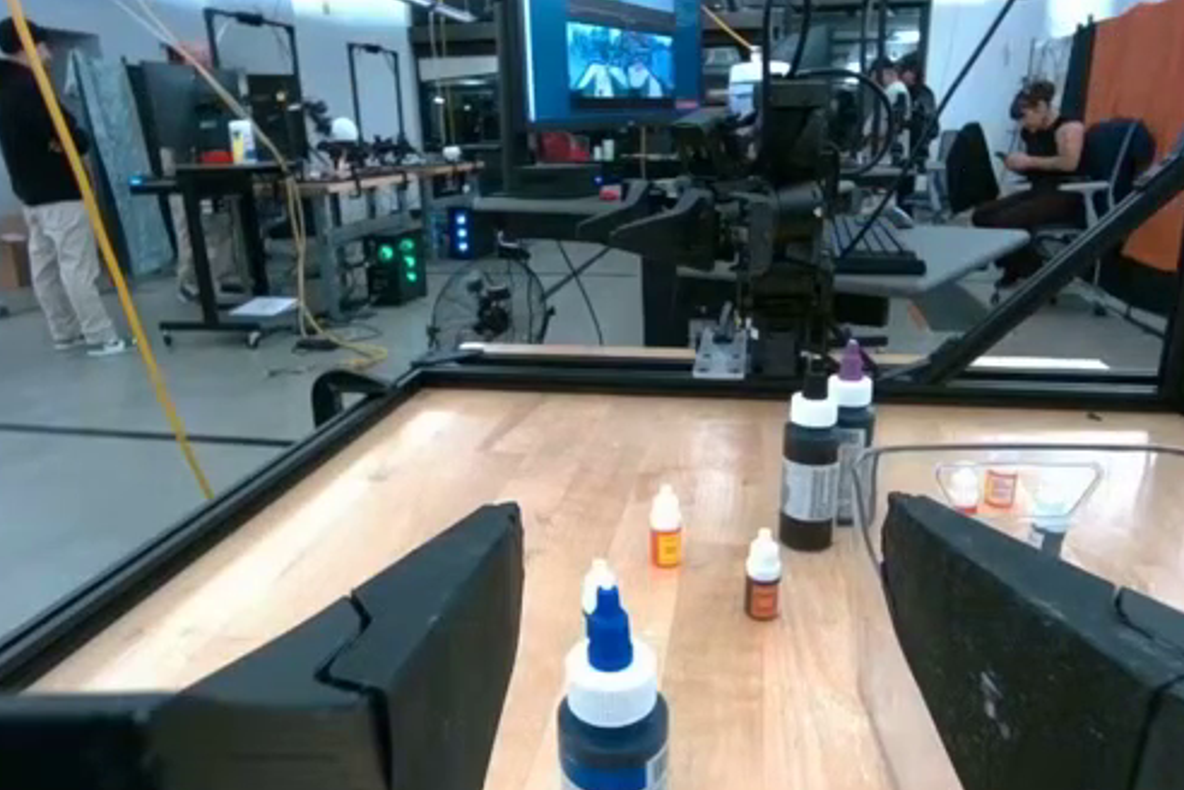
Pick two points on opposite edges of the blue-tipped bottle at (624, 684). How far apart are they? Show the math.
Physical size ≈ 2.8 cm
Edge pixels: (564, 684), (658, 684)
Size in the image = 658 - 564 = 94 px
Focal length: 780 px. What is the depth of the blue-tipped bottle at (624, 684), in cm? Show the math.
Depth = focal length × physical size / size in the image = 780 × 2.8 / 94 = 23.2 cm
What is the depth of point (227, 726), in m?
0.041
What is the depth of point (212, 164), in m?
3.579
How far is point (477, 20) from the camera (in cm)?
495.6
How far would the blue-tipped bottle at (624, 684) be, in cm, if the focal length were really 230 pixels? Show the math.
Depth = focal length × physical size / size in the image = 230 × 2.8 / 94 = 6.9 cm
